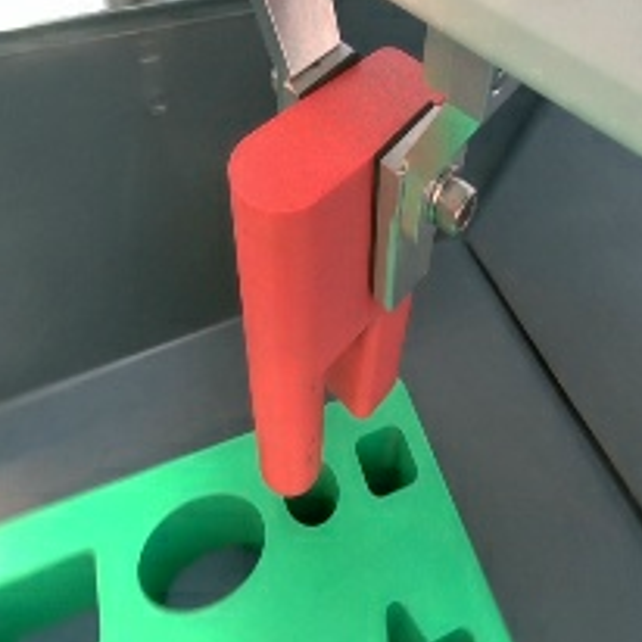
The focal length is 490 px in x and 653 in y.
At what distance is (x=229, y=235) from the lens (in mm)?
320

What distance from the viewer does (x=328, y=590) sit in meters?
0.210

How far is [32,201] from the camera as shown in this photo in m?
0.263

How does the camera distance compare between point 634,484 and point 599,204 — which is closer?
point 634,484

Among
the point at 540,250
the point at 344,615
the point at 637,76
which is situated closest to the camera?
the point at 637,76

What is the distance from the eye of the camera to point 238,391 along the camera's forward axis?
31.7 centimetres

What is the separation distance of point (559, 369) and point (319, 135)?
273mm

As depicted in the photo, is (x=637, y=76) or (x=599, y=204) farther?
(x=599, y=204)

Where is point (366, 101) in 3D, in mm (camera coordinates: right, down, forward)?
(12, -42, 124)

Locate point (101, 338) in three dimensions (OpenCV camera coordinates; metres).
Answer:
(-0.140, 0.008, 0.313)

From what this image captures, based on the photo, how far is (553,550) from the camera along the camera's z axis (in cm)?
27.5

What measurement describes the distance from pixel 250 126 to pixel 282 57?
17.8 cm

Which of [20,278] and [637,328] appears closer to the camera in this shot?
[20,278]

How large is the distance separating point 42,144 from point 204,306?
119mm

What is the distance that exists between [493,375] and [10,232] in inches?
11.90

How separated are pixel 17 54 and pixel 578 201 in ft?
1.117

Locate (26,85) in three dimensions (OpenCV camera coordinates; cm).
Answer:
(-14.3, -8.6, 24.1)

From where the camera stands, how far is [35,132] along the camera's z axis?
25.0 cm

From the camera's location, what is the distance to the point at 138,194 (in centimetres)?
28.5

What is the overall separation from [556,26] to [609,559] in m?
0.280

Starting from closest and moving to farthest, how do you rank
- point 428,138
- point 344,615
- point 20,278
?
point 428,138 → point 344,615 → point 20,278

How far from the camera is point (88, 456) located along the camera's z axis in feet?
0.950

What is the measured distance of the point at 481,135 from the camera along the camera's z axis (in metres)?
0.362
